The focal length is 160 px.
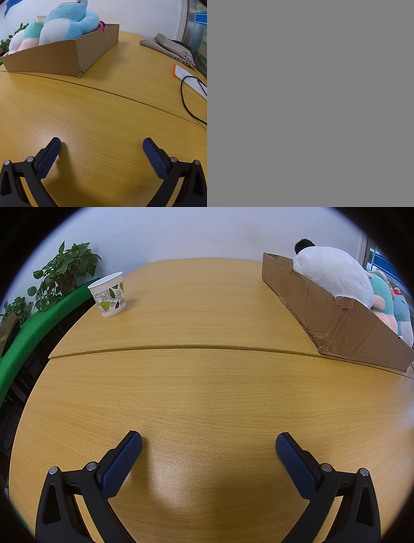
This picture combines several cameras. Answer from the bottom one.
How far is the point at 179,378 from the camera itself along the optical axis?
0.469 feet

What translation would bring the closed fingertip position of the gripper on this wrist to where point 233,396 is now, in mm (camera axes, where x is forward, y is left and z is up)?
(1, -22, 26)

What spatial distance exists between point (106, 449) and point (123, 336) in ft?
0.482

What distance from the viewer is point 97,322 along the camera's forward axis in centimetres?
21.5

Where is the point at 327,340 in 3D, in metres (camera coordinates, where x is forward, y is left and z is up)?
(0.151, -0.151, 0.057)

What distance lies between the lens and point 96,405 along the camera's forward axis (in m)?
0.126

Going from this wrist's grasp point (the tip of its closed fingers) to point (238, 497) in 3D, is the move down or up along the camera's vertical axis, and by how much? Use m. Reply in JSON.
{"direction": "down", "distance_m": 0.040}

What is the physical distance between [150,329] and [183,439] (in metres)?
0.150

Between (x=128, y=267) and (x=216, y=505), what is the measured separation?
988mm

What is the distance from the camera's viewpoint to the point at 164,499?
85 mm

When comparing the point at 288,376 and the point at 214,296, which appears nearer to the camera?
the point at 288,376

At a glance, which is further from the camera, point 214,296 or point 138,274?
point 138,274

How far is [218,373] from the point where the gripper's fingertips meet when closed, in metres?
0.049

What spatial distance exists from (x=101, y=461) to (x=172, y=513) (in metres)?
0.058

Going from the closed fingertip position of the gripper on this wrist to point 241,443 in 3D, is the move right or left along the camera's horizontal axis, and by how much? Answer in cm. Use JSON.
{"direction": "right", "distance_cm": 2.5}

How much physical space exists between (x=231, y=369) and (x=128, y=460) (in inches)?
4.54

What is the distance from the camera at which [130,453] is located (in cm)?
8.5

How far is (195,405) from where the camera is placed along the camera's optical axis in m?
0.127

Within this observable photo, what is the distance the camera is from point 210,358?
0.157 metres

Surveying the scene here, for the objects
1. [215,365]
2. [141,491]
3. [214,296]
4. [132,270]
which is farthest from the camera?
[132,270]

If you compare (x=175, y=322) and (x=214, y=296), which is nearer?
(x=175, y=322)

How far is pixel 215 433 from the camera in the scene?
11.4cm

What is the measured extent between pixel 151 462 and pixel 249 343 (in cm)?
15.3

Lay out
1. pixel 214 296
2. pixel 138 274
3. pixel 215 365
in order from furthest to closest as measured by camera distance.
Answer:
pixel 138 274, pixel 214 296, pixel 215 365

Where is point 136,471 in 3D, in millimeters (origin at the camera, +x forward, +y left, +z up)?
(96, 52, -63)

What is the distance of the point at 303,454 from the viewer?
0.235 ft

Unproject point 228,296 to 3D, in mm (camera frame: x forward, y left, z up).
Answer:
(256, -39, 164)
